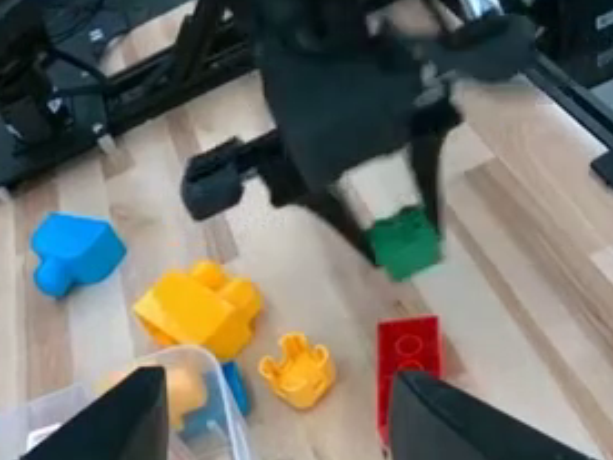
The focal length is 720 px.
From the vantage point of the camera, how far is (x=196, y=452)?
0.39 m

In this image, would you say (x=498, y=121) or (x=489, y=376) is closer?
(x=489, y=376)

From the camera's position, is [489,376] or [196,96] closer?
[489,376]

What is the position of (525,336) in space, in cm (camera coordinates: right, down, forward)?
(11.2, 5.6, 38.5)

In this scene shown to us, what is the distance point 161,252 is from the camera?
1.698 ft

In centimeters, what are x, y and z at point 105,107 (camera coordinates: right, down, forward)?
(-18.4, -11.1, 64.6)

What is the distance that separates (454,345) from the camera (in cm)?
39.2

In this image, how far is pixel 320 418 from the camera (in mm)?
383

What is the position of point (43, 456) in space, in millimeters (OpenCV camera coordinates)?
(-27, 24, 71)

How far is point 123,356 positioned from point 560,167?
297 mm

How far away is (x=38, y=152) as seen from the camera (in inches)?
24.90

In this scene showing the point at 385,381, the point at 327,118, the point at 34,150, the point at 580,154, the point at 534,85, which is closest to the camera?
the point at 327,118

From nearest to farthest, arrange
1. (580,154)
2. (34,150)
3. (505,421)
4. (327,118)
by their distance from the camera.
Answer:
(505,421)
(327,118)
(580,154)
(34,150)

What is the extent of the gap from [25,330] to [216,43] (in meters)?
0.31

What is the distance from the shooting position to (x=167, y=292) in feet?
1.45

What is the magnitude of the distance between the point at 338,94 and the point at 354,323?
6.35 inches

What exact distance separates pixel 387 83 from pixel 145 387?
22.6 centimetres

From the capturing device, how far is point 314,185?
1.041 feet

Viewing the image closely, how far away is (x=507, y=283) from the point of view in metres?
0.41

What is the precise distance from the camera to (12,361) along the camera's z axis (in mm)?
483

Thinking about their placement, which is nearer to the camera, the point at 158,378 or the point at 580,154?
the point at 158,378

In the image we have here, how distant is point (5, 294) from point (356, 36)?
1.176 ft
